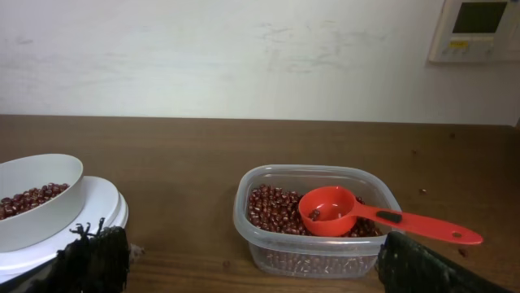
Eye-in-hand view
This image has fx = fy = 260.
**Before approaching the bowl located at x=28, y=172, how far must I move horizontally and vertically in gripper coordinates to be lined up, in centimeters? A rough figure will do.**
Move the gripper 28 cm left and 9 cm down.

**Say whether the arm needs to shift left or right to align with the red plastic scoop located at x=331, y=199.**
Right.

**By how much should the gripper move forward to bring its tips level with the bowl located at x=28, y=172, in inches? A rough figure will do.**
About 8 in, forward only.

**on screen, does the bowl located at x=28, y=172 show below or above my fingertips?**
In the picture, the bowl located at x=28, y=172 is above the fingertips.

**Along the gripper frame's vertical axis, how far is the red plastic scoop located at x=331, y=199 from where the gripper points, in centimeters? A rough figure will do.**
It's 10 cm down in the gripper's frame.

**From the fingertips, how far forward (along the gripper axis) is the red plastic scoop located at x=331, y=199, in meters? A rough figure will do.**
0.17 m along the approach axis.

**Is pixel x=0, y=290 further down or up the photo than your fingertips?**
Pixel x=0, y=290 is further down in the photo.

